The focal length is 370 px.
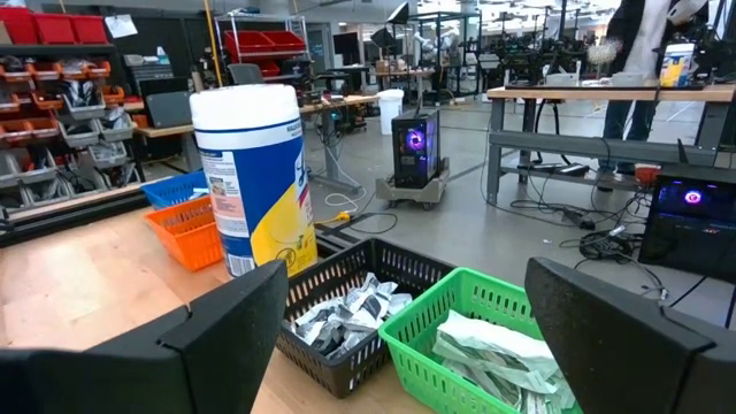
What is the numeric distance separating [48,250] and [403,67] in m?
4.521

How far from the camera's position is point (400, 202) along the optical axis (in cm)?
279.8

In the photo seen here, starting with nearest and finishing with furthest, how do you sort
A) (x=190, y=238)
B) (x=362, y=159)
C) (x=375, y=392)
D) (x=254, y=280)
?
(x=254, y=280) → (x=375, y=392) → (x=190, y=238) → (x=362, y=159)

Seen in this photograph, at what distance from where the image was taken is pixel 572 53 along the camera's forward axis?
2452mm

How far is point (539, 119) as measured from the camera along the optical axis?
2.895m

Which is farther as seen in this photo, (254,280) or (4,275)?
(4,275)

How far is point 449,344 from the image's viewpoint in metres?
0.268

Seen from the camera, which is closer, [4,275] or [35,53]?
[4,275]

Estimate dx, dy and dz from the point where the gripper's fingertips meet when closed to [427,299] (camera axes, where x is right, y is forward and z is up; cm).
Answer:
(3.5, 19.0, -5.5)

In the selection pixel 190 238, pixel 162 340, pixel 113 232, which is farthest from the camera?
pixel 113 232

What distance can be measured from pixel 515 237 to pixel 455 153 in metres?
1.608

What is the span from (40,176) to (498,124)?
231.9 cm

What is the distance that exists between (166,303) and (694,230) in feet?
6.880

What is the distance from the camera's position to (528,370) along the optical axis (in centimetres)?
24.0

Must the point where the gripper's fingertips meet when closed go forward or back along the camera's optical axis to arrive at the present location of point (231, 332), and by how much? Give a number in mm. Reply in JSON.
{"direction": "back", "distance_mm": 36}

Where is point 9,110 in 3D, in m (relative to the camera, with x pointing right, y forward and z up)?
(-1.494, 1.530, 0.404)

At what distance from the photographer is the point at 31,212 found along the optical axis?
2.109 ft

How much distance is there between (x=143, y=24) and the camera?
3.491m

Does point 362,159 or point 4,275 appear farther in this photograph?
point 362,159

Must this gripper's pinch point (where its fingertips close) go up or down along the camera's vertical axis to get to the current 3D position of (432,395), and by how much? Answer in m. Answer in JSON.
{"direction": "down", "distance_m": 0.106}

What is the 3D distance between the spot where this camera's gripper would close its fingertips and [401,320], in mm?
182

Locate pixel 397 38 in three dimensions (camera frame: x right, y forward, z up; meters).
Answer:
(0.334, 4.518, 2.071)

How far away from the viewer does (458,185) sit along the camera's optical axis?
3083 millimetres

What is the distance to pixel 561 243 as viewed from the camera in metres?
2.135

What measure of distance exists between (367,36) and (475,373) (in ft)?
16.129

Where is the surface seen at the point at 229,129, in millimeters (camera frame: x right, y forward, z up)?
(-126, 332, 71)

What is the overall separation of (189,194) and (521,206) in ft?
8.089
